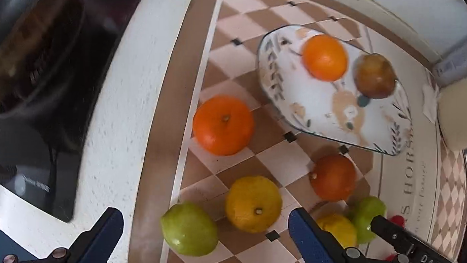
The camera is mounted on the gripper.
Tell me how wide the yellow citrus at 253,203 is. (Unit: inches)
I'd put it at 2.2in.
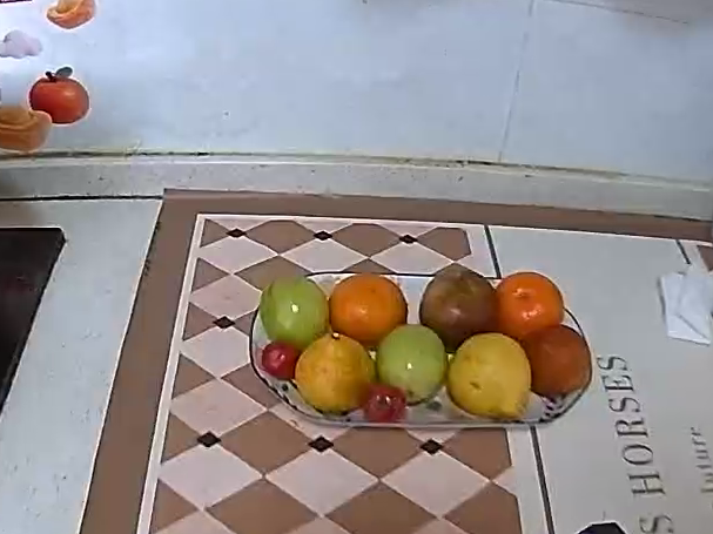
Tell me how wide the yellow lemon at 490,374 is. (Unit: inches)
I'd put it at 2.5in.
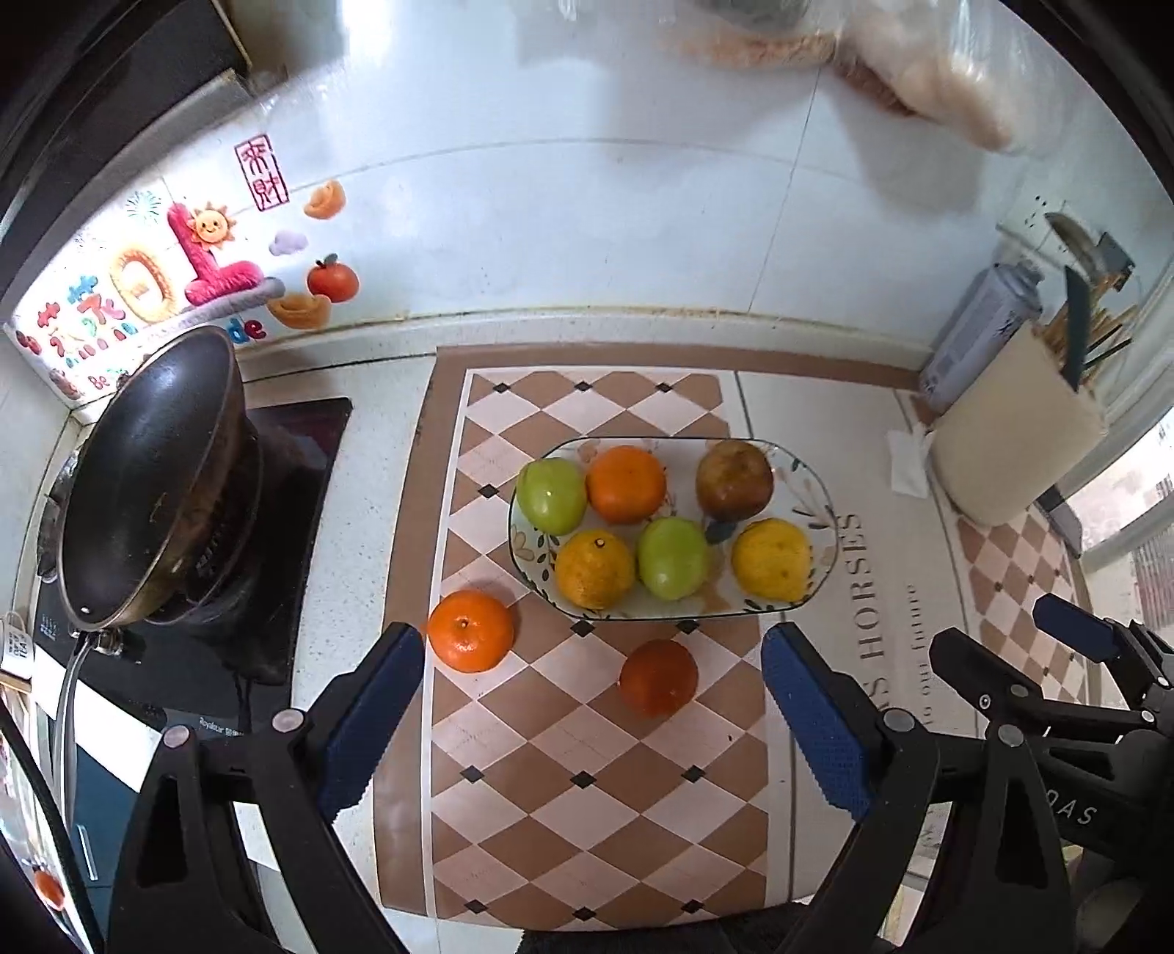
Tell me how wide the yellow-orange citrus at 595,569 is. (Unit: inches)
I'd put it at 2.2in.
